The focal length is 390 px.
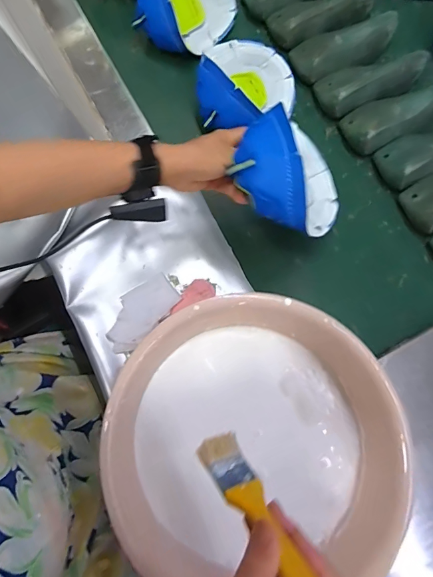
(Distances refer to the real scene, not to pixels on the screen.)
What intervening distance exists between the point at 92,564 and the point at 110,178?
1.532 ft

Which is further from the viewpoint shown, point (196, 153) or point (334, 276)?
point (334, 276)

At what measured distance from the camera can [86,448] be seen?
1.696ft

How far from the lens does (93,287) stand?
1.764 feet

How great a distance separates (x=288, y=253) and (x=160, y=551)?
1.408ft

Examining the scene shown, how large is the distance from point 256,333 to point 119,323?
7.47 inches

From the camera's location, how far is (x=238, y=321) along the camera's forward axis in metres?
0.50

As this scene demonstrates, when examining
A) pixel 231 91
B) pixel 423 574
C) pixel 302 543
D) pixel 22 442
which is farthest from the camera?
pixel 231 91

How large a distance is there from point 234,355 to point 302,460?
140 mm

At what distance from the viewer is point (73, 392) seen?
0.52 metres

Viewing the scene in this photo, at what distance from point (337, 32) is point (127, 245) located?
1.864 feet

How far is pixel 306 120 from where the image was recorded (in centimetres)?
71.3

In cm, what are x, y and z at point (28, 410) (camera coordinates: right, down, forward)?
(-24.3, 15.6, 48.8)

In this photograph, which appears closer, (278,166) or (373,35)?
(278,166)

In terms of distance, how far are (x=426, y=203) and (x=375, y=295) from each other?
0.557 ft

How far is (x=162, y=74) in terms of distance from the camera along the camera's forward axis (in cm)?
72.0

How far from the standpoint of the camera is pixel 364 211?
673 millimetres

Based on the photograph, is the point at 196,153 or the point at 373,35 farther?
the point at 373,35

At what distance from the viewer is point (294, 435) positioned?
487mm

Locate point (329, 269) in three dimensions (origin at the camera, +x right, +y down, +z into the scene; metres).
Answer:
(0.175, -0.032, 0.635)

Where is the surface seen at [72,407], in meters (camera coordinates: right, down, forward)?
(-0.198, 0.161, 0.524)

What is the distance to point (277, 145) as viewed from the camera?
43.3 cm

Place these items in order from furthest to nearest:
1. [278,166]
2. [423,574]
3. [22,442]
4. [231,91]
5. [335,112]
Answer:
[335,112]
[231,91]
[423,574]
[278,166]
[22,442]
